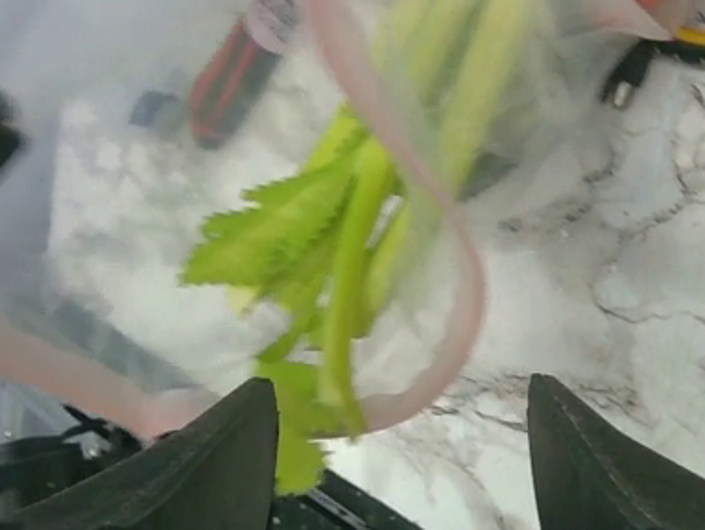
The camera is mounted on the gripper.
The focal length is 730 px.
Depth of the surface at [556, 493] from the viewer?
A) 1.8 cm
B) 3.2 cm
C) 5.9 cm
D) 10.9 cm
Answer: D
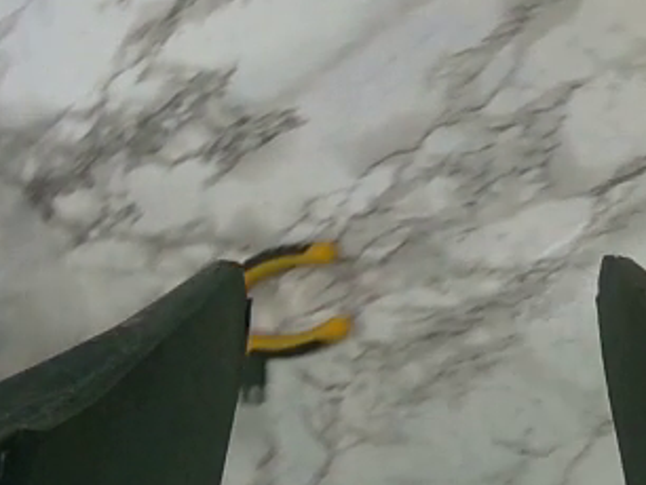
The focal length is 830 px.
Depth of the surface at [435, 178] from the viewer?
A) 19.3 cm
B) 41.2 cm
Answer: B
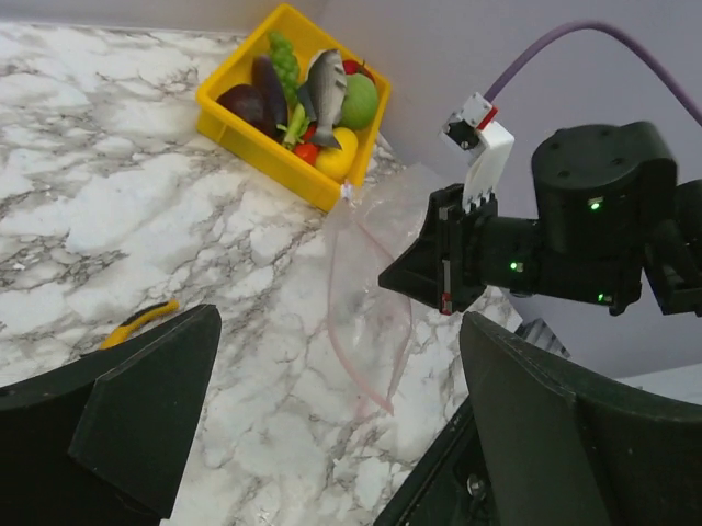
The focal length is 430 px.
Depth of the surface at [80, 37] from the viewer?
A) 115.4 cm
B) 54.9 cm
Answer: B
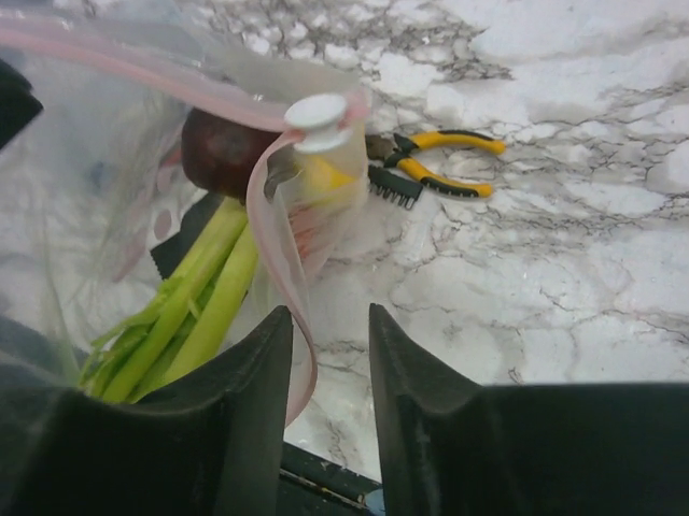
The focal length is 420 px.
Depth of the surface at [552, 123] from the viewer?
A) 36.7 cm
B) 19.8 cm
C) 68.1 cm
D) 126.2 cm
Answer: A
